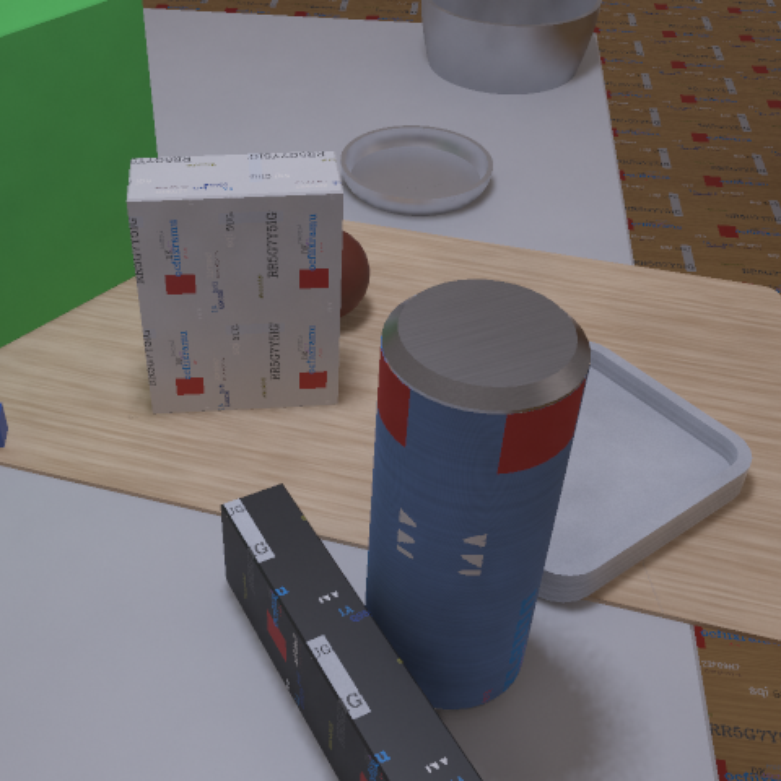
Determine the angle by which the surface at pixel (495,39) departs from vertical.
approximately 5 deg
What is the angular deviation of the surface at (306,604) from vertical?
approximately 90 deg
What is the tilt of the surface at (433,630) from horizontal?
approximately 90 deg
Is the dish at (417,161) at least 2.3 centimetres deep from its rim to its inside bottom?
nope
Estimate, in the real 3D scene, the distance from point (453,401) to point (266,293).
approximately 16.5 centimetres
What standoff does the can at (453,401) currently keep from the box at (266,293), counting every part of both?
approximately 9.8 centimetres
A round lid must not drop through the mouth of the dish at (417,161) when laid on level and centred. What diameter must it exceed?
approximately 7.8 centimetres
